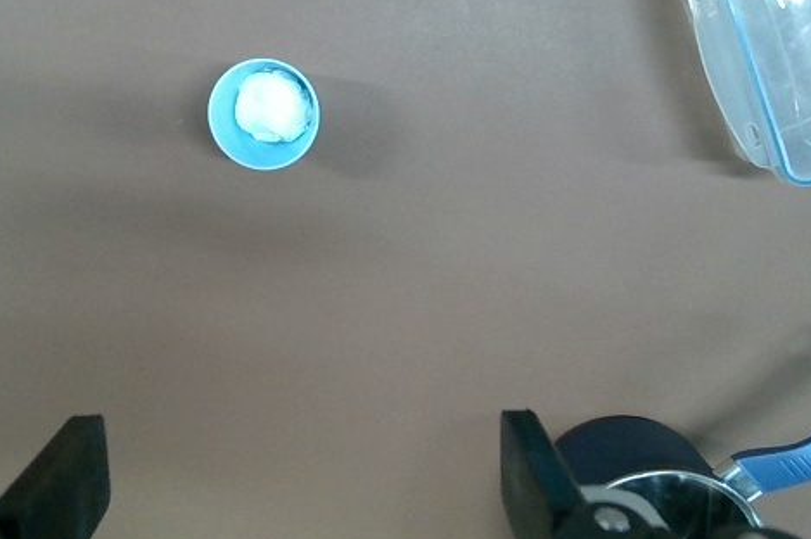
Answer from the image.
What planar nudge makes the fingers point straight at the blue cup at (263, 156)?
I'd say 5.2 cm to the left and 3.5 cm up.
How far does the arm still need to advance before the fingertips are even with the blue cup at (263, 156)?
Close to 35.5 cm.
